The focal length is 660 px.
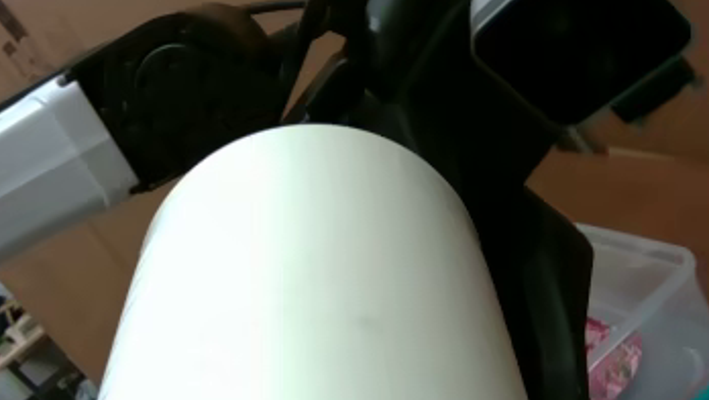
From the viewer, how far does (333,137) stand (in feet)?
0.37

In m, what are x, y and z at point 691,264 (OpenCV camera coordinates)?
(0.242, 0.047, 0.490)

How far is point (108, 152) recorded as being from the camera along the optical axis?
0.26 m

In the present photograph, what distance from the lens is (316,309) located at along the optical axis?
83 millimetres

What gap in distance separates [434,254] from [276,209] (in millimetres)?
24

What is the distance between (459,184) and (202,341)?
12.8cm

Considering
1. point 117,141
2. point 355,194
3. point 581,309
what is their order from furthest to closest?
point 117,141, point 581,309, point 355,194

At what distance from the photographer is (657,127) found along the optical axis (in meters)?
0.82

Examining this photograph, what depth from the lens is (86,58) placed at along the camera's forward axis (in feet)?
0.85

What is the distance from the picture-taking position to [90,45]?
37.93 inches

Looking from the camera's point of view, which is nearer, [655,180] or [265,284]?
[265,284]

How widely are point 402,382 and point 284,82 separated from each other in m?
0.19

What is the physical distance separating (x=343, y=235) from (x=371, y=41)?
167 millimetres

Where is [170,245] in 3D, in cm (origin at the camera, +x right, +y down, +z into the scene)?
(-2.9, 0.7, 10.3)

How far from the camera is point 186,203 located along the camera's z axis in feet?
0.36

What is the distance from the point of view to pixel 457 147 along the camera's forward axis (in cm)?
19.9

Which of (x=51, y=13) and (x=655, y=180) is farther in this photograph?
(x=51, y=13)

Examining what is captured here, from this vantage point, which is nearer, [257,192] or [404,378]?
[404,378]

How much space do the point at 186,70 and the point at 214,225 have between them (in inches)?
6.51

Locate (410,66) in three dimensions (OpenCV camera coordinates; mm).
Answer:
(19, -47, 238)

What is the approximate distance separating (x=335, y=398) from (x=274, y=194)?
0.04m

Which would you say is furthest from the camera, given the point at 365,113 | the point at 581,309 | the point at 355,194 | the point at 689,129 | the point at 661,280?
the point at 689,129

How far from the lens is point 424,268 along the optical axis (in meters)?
0.09
